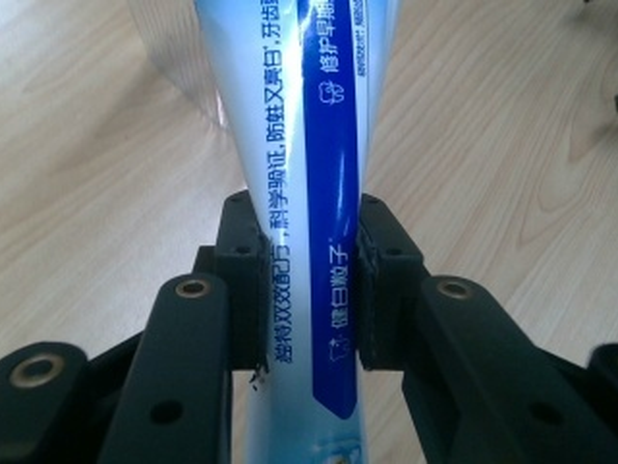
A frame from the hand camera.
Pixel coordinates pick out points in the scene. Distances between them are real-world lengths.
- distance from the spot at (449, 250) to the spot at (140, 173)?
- about 18.5 cm
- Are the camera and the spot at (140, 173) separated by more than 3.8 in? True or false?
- true
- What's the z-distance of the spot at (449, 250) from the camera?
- about 25.1 cm
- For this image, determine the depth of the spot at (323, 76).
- about 8.6 cm
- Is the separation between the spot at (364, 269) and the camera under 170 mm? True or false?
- true
